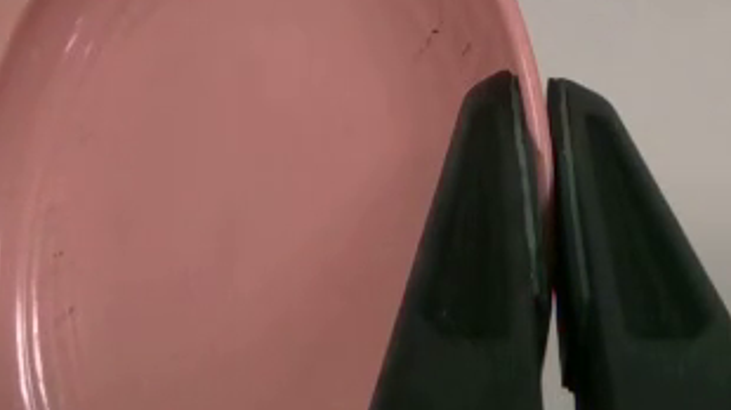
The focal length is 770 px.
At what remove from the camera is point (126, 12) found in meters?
0.196

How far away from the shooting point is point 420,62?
143 mm

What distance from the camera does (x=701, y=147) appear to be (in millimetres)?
415

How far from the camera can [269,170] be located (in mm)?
171

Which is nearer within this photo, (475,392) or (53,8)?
(475,392)

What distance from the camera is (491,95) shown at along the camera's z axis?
10.9cm

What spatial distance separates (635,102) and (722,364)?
15.59 inches

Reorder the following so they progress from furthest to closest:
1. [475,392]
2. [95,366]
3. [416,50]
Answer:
[95,366]
[416,50]
[475,392]

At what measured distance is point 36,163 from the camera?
0.687ft

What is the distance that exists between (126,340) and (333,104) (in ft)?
0.254

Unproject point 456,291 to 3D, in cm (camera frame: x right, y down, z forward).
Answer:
(1.0, 0.9, 8.6)

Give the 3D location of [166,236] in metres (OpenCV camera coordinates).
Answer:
(-0.046, 0.007, 0.188)

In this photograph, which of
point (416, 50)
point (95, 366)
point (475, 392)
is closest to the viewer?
point (475, 392)

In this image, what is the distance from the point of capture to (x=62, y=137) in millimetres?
207

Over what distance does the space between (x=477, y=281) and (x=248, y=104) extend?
0.333ft

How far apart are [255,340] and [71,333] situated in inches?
2.22

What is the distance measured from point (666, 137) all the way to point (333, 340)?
328mm

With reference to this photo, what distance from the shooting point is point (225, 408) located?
171 millimetres

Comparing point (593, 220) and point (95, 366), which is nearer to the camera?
point (593, 220)

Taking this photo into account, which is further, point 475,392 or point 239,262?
point 239,262

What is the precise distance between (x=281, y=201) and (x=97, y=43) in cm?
7.2

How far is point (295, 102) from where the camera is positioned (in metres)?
0.166

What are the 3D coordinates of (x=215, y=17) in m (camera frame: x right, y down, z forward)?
(-0.035, -0.044, 0.181)
